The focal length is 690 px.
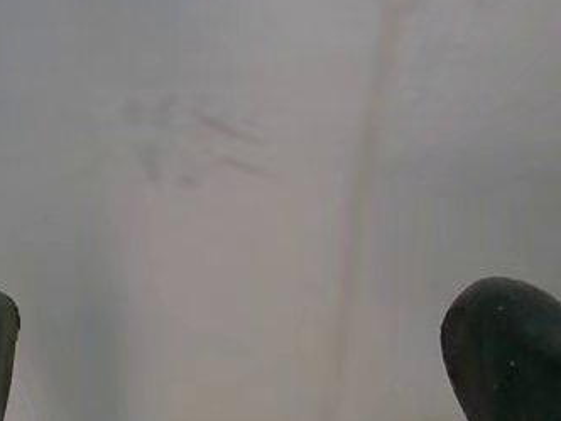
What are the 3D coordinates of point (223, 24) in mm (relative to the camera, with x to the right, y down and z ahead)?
(-41, -129, 485)

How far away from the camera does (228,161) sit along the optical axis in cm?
53.7

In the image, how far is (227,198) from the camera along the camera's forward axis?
55.2 cm

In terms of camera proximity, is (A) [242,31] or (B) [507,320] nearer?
(B) [507,320]

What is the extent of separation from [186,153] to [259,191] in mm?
66

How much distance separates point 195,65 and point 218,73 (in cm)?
1.8

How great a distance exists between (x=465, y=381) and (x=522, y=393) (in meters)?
0.016

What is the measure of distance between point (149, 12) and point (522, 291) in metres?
0.425

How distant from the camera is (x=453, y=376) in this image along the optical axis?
0.105m

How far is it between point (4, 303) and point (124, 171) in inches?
17.65

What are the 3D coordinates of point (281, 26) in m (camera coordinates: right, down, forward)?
(-0.001, -0.127, 0.491)

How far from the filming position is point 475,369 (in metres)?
0.097

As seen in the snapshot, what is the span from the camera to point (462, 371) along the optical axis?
0.335 ft

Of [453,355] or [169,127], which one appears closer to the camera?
[453,355]

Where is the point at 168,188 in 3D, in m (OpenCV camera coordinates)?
(-0.090, -0.018, 0.543)

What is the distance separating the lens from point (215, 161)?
535mm

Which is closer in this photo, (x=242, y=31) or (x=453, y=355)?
(x=453, y=355)

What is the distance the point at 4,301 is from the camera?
0.094 m

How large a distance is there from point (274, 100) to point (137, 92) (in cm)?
10.1

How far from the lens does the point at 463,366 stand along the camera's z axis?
10.1 cm

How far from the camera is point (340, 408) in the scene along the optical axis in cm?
67.6
